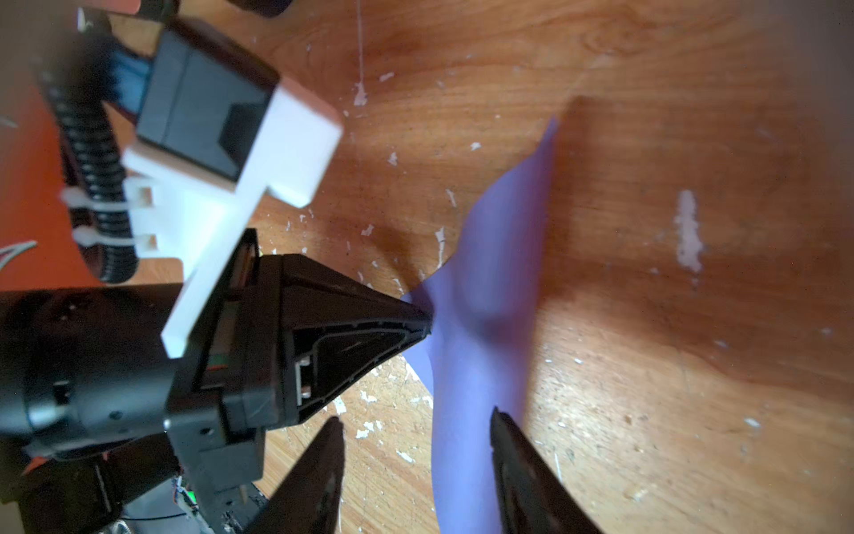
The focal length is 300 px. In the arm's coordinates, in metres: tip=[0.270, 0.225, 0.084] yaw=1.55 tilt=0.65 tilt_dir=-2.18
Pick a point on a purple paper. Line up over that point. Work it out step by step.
Purple paper: at (496, 323)
Spot straight below the gripper: (483, 363)
Gap right in the image ≈ 0.005 m
Gap up in the image ≈ 0.018 m
Image right, in the arm's axes = (cos(yaw), sin(yaw)) = (cos(1.55), sin(1.55)) = (0.021, 1.000)
Image up, in the arm's axes = (-sin(yaw), cos(yaw)) = (-1.000, 0.021)
Move = gap right · image right + gap up · image up = 0.005 · (0.021, 1.000) + 0.018 · (-1.000, 0.021) = (-0.018, 0.005) m
Goal = tip + move = (0.270, 0.225) + (-0.018, 0.005) = (0.252, 0.230) m
Distance to move = √((-0.018)² + 0.005²) = 0.019 m
Lined up already (within 0.02 m)? 0.019 < 0.02, so yes
